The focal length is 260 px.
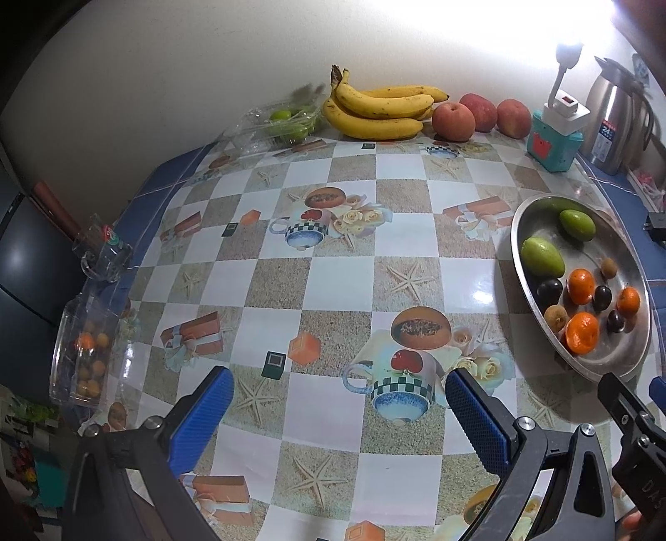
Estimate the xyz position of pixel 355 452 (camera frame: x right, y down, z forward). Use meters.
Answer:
(0.014, 0.125, 0.173)

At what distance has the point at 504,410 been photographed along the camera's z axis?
0.228ft

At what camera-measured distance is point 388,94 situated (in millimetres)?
329

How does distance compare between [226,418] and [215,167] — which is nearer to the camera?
[226,418]

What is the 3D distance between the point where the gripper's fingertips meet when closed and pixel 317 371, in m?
0.088

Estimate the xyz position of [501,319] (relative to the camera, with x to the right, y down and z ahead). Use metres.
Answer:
(0.151, 0.024, 0.199)

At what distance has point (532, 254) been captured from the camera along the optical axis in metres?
0.191

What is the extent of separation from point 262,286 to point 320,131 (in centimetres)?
33.1

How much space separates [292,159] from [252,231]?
153mm

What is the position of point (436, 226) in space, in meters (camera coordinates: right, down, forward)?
(0.109, -0.073, 0.259)

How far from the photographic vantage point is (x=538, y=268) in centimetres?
18.9

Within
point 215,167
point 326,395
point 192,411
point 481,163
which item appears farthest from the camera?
point 215,167

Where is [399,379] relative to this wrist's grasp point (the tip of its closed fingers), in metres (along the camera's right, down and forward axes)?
(0.051, 0.035, 0.065)

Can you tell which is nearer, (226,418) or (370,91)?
(226,418)

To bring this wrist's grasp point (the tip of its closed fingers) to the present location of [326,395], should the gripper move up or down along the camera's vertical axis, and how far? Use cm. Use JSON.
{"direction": "down", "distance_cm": 5.0}

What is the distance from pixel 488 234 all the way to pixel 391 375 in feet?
0.610

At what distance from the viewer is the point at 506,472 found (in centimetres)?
5.0

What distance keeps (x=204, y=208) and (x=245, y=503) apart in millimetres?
401

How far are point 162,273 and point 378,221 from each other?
31.1cm

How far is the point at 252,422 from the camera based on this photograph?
0.198m

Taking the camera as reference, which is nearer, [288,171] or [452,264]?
[452,264]

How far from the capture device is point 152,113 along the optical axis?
16.54 inches

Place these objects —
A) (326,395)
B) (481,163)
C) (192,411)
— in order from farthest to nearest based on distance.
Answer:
(481,163) → (326,395) → (192,411)

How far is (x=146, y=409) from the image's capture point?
21.8cm

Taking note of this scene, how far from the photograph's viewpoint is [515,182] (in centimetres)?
26.9

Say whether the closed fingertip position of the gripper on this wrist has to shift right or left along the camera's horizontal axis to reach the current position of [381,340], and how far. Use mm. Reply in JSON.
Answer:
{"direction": "right", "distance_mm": 39}

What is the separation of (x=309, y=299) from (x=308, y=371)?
0.070 m
